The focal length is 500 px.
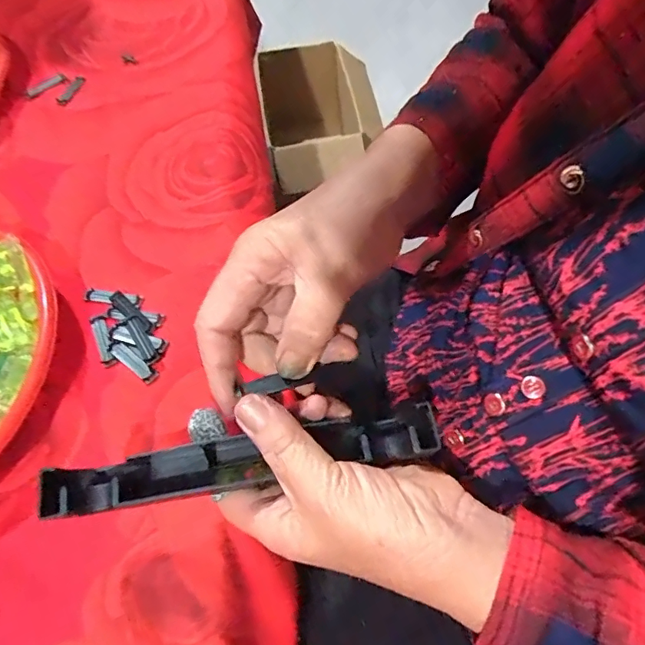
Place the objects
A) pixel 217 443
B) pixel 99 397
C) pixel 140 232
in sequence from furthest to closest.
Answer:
pixel 140 232 > pixel 99 397 > pixel 217 443

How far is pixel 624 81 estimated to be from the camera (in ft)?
0.630

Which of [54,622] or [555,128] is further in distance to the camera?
[54,622]

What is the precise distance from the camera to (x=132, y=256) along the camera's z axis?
0.398 metres

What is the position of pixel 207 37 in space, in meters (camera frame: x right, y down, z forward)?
(-0.125, -0.310, 0.540)

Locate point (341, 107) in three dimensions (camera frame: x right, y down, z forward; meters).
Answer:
(0.047, -0.538, 1.239)

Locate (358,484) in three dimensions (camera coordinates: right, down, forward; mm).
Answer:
(16, 72, 221)

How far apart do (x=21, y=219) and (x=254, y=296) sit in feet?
0.933

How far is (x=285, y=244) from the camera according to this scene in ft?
0.777

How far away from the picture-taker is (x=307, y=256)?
23.1cm

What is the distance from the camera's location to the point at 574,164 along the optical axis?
219 millimetres

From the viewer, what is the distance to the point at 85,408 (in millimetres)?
331

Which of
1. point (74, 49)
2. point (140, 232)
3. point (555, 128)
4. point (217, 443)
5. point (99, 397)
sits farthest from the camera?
point (74, 49)

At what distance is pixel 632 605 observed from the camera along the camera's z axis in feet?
0.687

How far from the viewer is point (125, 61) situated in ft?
1.685

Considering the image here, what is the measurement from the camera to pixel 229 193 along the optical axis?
16.87 inches

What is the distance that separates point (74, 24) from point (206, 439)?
0.521 m

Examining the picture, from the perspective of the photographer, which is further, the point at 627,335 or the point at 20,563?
the point at 20,563

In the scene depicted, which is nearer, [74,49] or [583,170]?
[583,170]

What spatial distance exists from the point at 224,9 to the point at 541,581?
24.78 inches

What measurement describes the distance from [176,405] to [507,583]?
0.732 ft

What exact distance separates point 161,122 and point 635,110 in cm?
40.5

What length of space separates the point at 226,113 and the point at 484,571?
0.433 meters
